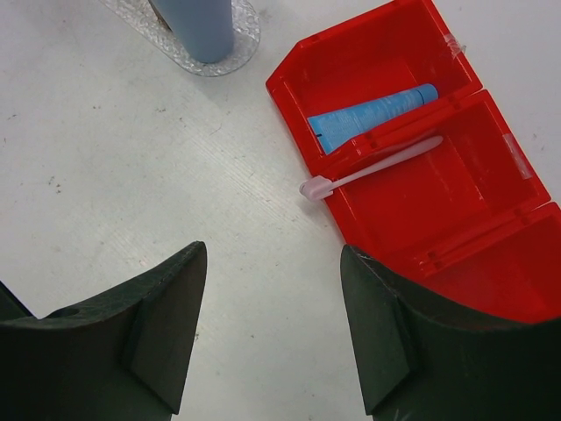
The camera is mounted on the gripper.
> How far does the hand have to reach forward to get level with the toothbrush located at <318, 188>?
0.148 m.
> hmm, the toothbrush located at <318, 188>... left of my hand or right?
From what I can see, right.
